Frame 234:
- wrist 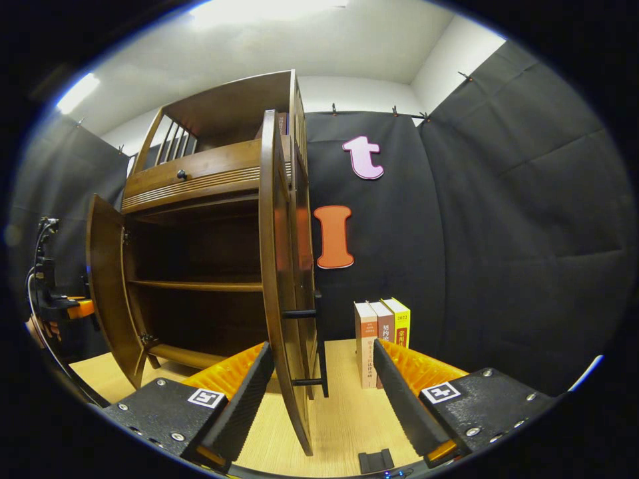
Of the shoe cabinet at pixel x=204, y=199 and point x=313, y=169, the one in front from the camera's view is the shoe cabinet at pixel x=204, y=199.
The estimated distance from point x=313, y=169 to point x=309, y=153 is 0.085m.
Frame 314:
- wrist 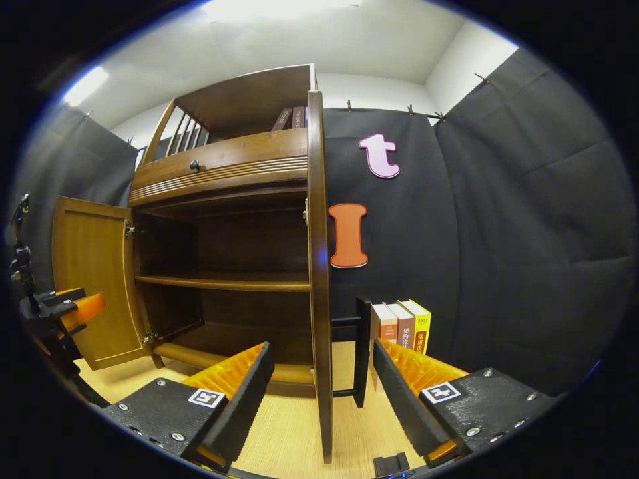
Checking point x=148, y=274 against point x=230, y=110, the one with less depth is point x=148, y=274.
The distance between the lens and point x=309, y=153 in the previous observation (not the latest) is 0.774m.
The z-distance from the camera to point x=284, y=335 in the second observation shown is 0.541m.
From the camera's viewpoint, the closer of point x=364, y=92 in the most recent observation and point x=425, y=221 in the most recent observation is point x=425, y=221 in the most recent observation.
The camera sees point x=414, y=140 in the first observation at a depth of 0.758m.
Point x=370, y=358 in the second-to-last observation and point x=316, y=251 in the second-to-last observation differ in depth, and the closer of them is point x=370, y=358 in the second-to-last observation.
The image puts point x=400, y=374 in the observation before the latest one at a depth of 0.085m.
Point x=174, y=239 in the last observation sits 0.529m from the camera.
